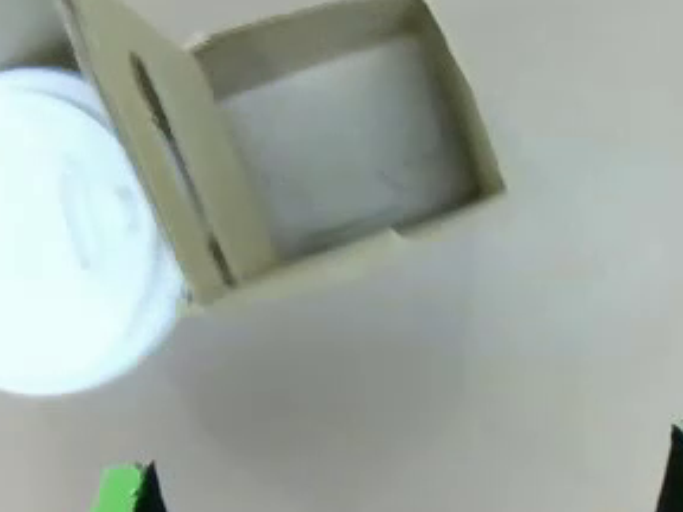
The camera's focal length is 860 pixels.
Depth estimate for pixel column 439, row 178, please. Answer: 39 centimetres
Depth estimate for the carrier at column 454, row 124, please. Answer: 39 centimetres
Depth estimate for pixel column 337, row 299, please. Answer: 40 centimetres
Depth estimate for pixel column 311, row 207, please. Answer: 40 centimetres
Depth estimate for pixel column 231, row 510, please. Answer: 40 centimetres
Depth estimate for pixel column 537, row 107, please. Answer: 39 centimetres
